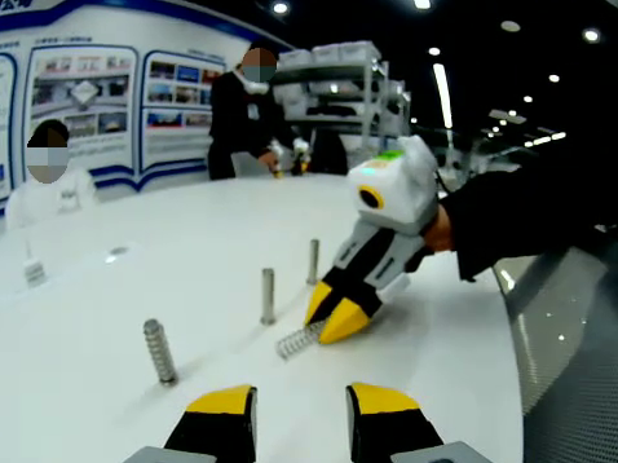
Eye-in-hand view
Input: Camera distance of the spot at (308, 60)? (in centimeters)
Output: 243.6 centimeters.
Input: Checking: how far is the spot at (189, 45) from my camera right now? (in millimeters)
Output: 1983 millimeters.
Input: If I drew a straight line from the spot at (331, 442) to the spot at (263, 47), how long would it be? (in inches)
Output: 65.9 inches.
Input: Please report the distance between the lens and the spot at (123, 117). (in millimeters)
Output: 1675 millimeters.
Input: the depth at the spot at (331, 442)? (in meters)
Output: 0.137 meters.
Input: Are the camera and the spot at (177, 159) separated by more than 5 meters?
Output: No.
